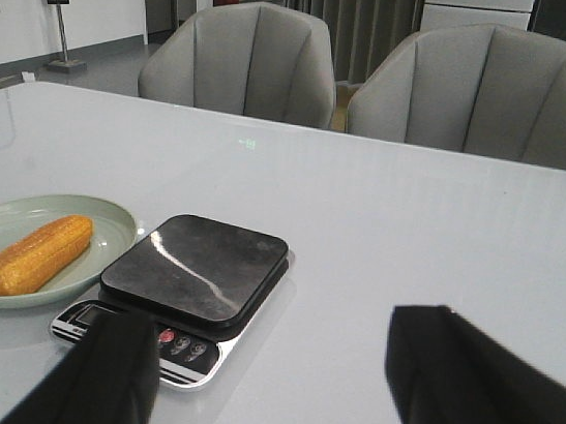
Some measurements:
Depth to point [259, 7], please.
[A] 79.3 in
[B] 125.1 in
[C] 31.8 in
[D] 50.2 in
[D] 50.2 in
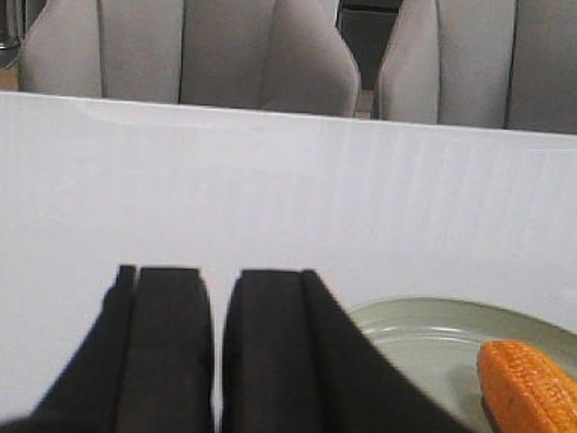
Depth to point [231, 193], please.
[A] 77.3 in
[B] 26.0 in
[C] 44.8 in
[B] 26.0 in
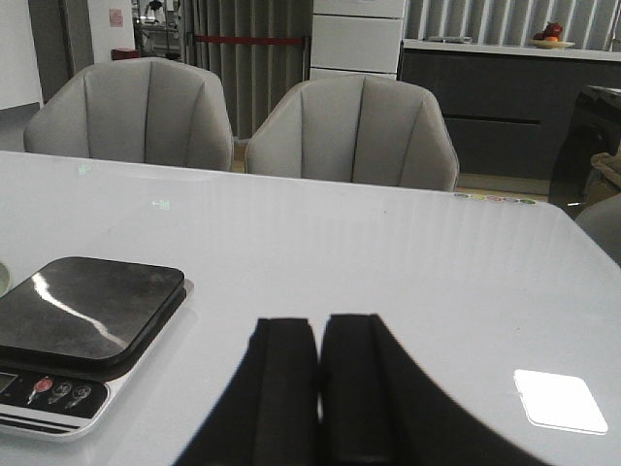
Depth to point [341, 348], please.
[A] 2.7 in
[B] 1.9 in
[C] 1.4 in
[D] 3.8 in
[D] 3.8 in
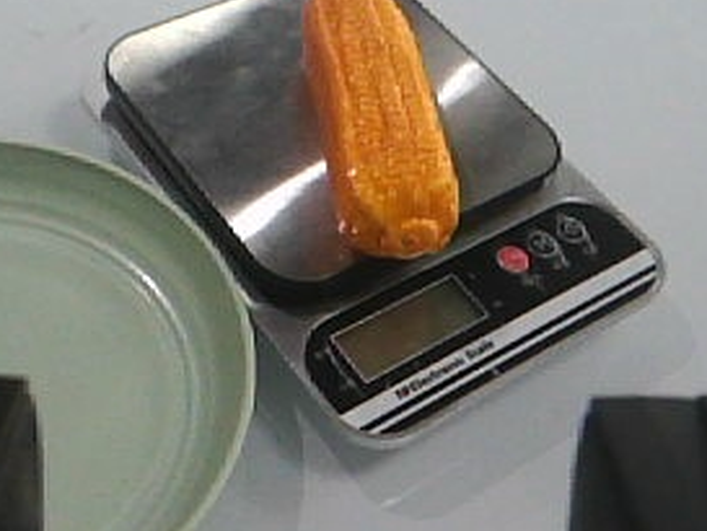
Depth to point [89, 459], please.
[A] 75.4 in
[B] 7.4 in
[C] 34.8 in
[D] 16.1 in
[D] 16.1 in
